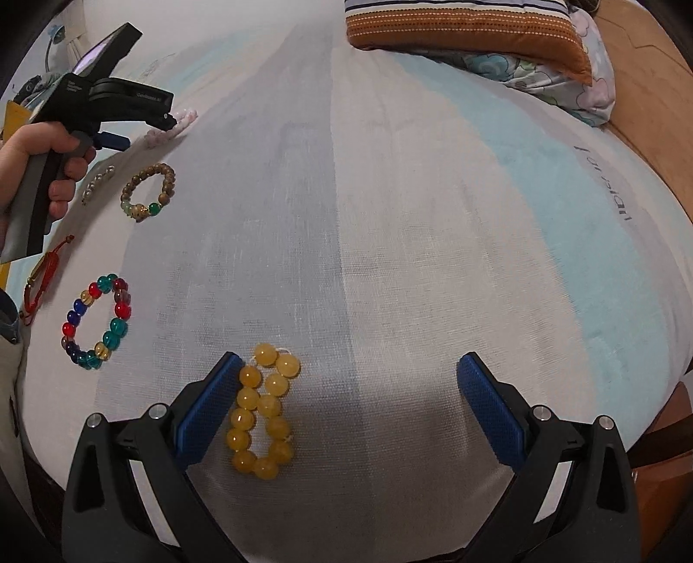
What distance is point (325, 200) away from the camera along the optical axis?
0.155 metres

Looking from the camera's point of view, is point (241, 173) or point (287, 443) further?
point (241, 173)

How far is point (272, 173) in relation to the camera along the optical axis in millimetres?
166

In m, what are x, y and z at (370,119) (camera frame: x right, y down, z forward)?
(0.014, -0.152, 0.217)

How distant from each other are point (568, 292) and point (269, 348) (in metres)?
0.178

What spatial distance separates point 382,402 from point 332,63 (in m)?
0.544

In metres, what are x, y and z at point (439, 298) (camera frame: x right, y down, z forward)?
(0.042, 0.008, 0.126)

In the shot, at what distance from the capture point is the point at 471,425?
0.314ft

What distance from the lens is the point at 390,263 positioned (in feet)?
0.443

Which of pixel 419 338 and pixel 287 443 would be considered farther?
pixel 419 338

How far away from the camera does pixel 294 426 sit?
9.4cm

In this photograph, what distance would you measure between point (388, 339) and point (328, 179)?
11.0 cm

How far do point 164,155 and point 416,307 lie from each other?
9.85 inches

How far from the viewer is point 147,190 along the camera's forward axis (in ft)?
0.508

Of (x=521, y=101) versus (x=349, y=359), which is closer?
(x=349, y=359)

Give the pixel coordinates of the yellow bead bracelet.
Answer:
(263, 416)

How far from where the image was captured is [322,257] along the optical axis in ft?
0.440

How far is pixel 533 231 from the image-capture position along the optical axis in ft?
0.508
